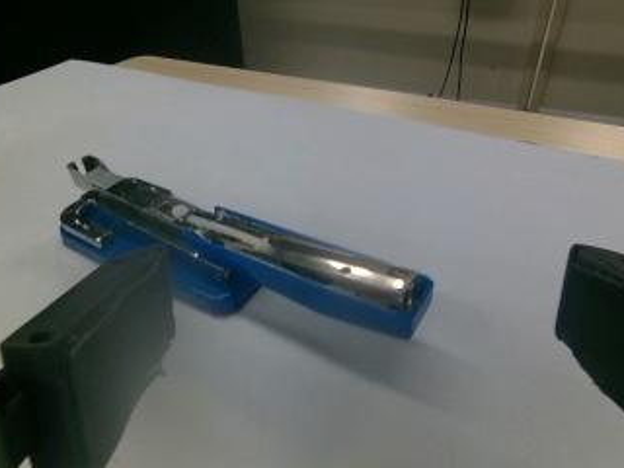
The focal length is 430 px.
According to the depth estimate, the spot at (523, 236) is 220 millimetres from the camera.
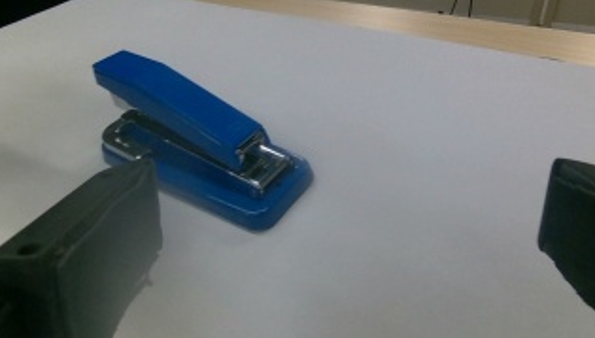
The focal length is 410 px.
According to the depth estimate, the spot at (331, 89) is 286 millimetres from the camera.
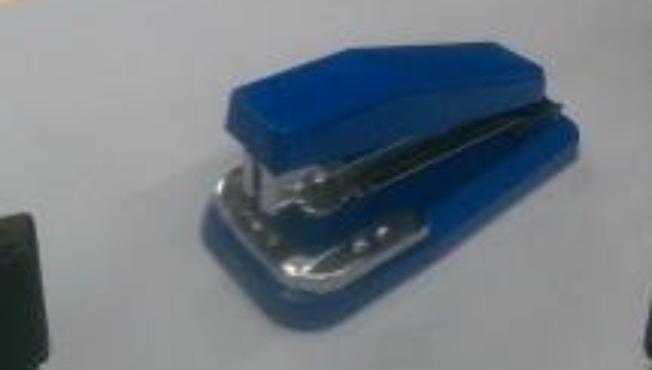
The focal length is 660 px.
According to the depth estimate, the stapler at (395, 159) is 196 millimetres from the camera.
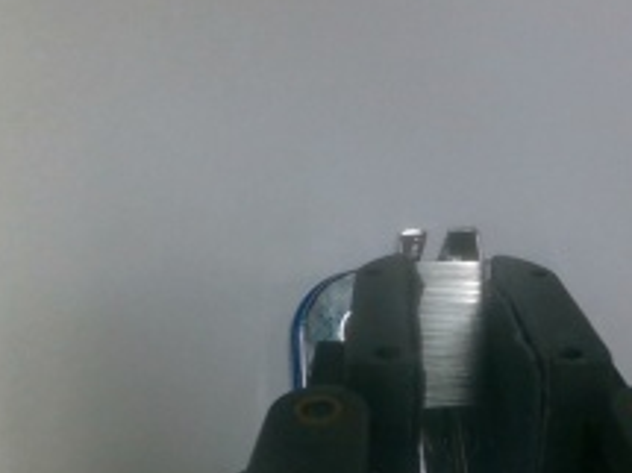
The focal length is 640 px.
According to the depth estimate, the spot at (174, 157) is 170 millimetres from the camera.
